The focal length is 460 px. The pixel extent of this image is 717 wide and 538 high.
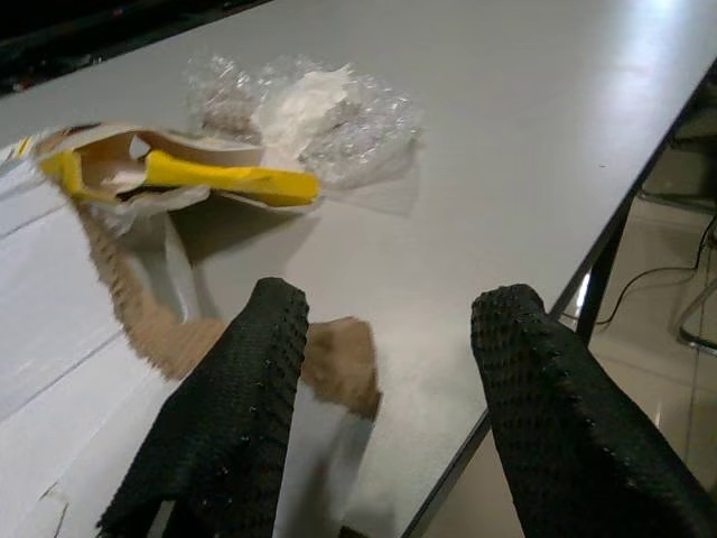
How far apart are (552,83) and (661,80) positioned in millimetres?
69

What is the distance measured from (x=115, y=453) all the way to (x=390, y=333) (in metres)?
0.099

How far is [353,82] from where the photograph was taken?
0.297 meters

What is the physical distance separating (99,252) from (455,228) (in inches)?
6.05

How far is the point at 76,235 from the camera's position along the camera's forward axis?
0.537ft

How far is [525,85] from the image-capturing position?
335 millimetres

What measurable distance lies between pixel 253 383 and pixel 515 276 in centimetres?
14.9

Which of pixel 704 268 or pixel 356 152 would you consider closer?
pixel 356 152

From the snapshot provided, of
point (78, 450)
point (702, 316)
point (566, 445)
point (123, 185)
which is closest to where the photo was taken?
point (566, 445)

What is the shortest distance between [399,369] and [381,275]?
0.171ft

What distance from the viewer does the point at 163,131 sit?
20.8 cm

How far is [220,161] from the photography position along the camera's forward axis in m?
0.225

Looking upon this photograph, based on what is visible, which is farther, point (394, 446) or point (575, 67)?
point (575, 67)

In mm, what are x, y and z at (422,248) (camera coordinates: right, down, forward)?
(30, -7, 212)

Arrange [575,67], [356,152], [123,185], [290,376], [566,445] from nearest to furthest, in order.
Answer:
1. [566,445]
2. [290,376]
3. [123,185]
4. [356,152]
5. [575,67]

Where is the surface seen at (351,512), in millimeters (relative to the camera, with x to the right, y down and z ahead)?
(-2, 71, 128)

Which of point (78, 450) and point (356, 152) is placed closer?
point (78, 450)

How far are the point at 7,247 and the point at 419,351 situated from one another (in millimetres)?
147

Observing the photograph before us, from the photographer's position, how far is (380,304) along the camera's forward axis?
189mm

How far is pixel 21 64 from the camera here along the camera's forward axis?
1009 mm

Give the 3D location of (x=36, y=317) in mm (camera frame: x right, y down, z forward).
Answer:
(-105, 17, 145)

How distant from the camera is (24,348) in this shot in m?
0.140

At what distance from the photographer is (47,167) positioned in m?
0.171
